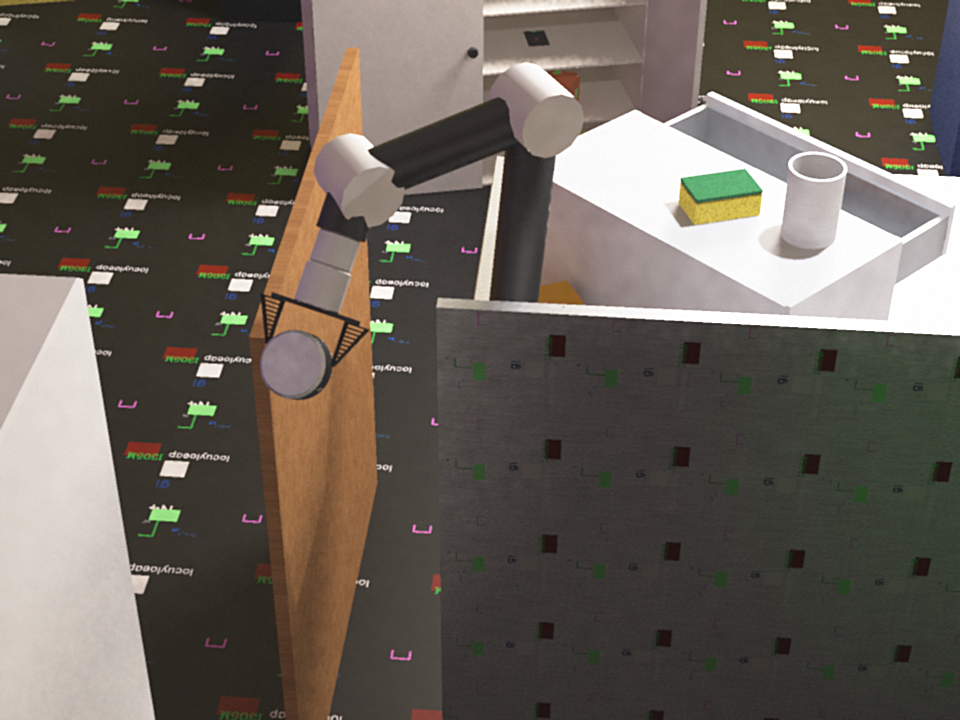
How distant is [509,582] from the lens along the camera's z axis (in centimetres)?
232.0

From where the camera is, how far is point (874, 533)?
87.04 inches

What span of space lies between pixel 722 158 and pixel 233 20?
2906 mm

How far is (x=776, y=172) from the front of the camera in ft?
8.460

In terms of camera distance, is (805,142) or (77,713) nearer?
(77,713)

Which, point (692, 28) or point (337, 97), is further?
point (692, 28)

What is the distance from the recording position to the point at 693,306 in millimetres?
2272

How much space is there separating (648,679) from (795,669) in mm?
207

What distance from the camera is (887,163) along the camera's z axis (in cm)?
436.8

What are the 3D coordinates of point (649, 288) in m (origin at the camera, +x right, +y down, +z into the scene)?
(0.233, -0.098, 2.325)

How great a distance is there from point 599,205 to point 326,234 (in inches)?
17.75

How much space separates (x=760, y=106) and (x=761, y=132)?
2.104 meters

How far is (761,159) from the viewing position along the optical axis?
259.1 centimetres

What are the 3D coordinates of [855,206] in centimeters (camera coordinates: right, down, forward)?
(55.2, -22.6, 248.7)

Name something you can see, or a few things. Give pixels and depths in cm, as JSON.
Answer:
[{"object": "mug", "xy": [813, 200], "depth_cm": 220.4}, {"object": "sponge", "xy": [720, 196], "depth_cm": 227.7}]

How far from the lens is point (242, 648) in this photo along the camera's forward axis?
2.983m

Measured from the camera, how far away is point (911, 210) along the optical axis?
7.909ft

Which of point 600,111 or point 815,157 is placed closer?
point 815,157
